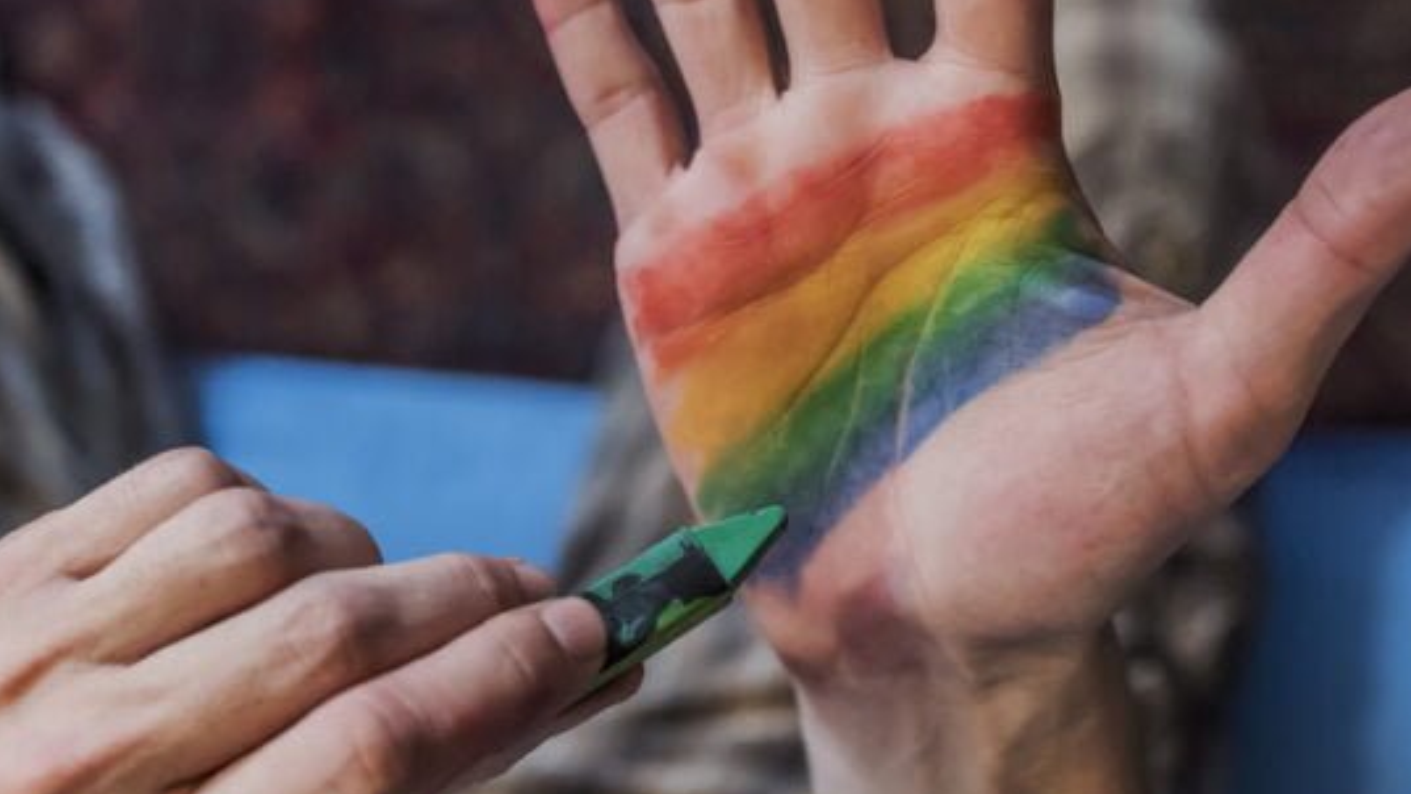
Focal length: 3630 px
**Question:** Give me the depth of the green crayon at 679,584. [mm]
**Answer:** 634

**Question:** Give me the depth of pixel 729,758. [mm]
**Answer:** 807

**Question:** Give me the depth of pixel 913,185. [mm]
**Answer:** 679

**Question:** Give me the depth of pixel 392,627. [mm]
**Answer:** 609

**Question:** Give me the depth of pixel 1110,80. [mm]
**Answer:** 867

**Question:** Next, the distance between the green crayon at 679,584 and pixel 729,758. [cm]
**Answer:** 18.3

